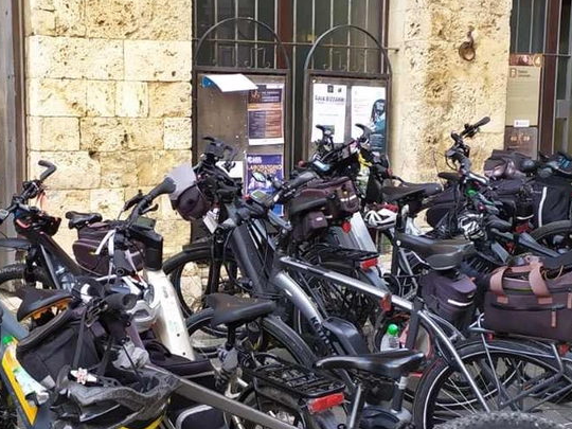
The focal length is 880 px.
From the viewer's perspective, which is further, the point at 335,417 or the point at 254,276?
the point at 254,276

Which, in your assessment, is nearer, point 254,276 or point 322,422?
point 322,422

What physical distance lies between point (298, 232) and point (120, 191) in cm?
164

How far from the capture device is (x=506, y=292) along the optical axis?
296cm

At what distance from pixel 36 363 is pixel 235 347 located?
29.5 inches

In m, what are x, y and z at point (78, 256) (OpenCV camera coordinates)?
(-0.94, 0.19, 3.93)

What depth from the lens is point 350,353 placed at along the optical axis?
9.42 ft

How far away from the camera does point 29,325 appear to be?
2791 millimetres

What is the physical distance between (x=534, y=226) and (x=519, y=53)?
8.40 ft

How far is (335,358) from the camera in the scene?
86.3 inches

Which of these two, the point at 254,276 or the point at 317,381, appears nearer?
the point at 317,381

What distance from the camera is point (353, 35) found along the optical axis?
643 centimetres

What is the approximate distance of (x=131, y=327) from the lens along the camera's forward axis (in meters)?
2.08

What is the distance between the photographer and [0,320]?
2.16m

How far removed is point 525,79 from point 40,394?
5.91m

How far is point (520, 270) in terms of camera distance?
9.86ft

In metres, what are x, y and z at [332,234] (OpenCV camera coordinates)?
(0.23, 0.10, 4.40)

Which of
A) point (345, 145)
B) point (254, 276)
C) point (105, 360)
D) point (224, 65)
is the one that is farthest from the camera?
point (224, 65)

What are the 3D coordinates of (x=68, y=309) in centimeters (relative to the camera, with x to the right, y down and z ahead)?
(-50, 22, 200)

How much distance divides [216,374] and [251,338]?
862mm

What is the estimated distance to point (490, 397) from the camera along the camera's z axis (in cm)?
293

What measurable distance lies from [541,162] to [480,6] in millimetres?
1791

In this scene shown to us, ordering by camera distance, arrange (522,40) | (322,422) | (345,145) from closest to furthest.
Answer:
(322,422) < (345,145) < (522,40)
